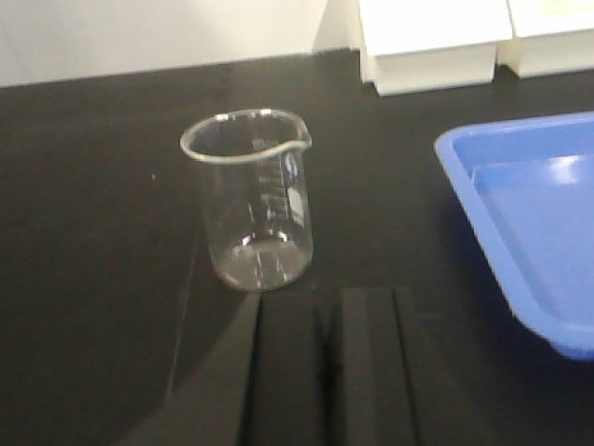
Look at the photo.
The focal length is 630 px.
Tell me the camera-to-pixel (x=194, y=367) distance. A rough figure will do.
14 in

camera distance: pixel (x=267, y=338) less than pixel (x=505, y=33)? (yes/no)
yes

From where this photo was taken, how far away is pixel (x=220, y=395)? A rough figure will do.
3 in

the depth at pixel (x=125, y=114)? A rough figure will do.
29 in

